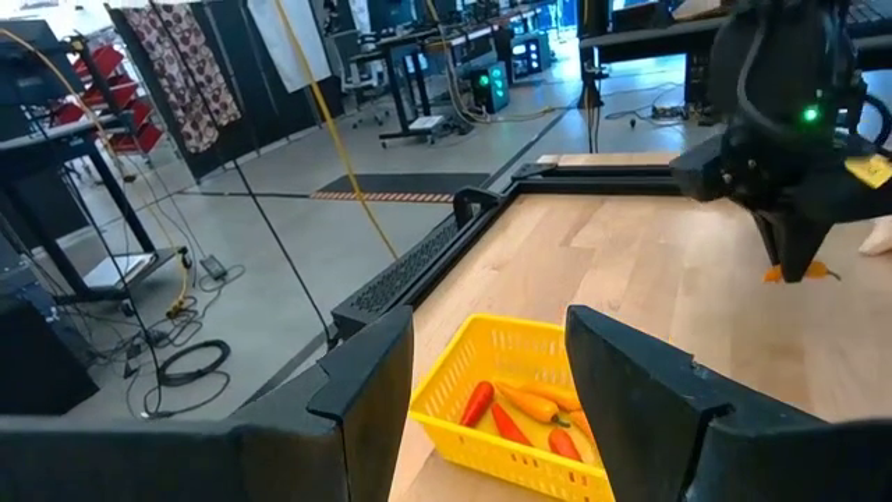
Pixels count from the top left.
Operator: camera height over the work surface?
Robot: The camera is at 28.4 cm.
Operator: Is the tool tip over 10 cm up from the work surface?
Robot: Yes
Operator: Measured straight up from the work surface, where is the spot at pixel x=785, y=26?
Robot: It's 23.5 cm up.
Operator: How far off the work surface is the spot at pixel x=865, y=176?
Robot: Its height is 14.3 cm.
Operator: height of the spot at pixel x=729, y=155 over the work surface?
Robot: Its height is 14.8 cm.
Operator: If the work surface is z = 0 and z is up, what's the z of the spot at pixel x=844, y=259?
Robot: It's 0.0 cm up.
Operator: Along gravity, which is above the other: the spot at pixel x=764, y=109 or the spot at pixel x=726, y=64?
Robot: It's the spot at pixel x=726, y=64.
